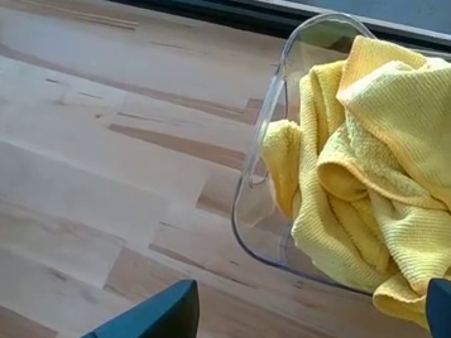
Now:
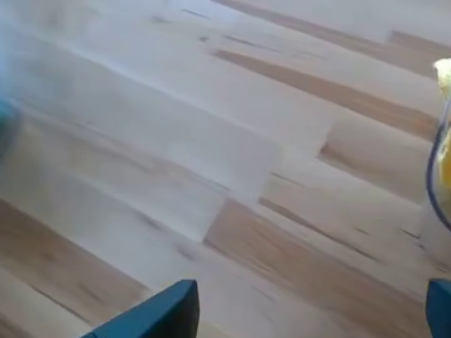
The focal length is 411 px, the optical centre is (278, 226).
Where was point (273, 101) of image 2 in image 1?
[158, 163]
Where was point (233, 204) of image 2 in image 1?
[127, 252]
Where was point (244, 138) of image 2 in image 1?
[135, 195]
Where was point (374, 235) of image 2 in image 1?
[244, 264]
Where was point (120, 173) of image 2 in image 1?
[30, 236]
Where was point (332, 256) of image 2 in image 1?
[212, 286]
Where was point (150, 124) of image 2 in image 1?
[56, 191]
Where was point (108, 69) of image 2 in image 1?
[17, 148]
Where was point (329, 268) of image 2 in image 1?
[209, 296]
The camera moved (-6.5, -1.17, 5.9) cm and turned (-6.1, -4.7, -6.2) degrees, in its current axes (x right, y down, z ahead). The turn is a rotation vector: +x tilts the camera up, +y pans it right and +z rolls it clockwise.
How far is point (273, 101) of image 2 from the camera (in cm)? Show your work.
Same point in image 1: (158, 163)
Lens distortion: small
Without the rotation = (158, 163) rotated by (6.1, 4.7, 6.2) degrees = (201, 108)
Disparity in x = 201 - 273 = -72 px
Pixels from centre = 201 - 278 = -77 px
Depth = (focal length × move right - pixels from centre × move ahead) / disparity = (411 × (-6.5) - (-77) × 5.9) / (-72) = (-2671.5 - (-454.3)) / (-72) = -2217.2 / (-72) = 30.8 cm
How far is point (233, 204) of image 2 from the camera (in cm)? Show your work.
Same point in image 1: (127, 252)
Lens distortion: small
Without the rotation = (127, 252) rotated by (6.1, 4.7, 6.2) degrees = (165, 194)
Disparity in x = 165 - 233 = -68 px
Pixels from centre = 165 - 278 = -113 px
Depth = (focal length × move right - pixels from centre × move ahead) / disparity = (411 × (-6.5) - (-113) × 5.9) / (-68) = (-2671.5 - (-666.7)) / (-68) = -2004.8 / (-68) = 29.5 cm
